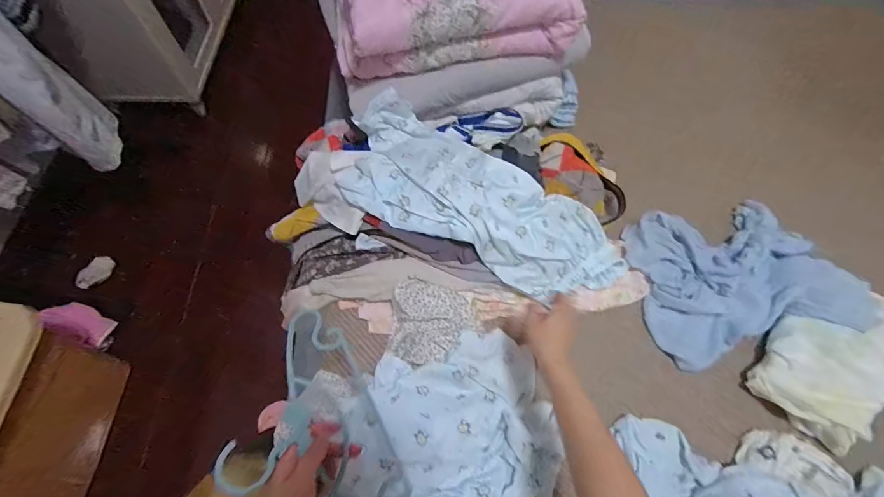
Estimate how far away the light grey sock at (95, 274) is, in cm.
118.8
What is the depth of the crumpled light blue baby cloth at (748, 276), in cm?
69.0
